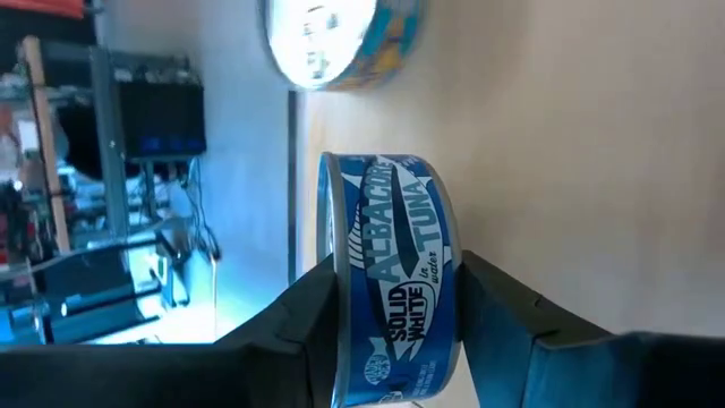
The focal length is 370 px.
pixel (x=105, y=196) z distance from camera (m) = 2.45
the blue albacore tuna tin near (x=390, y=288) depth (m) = 0.09
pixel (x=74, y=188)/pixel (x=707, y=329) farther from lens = pixel (x=74, y=188)
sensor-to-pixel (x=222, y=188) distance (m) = 2.31
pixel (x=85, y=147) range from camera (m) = 2.37
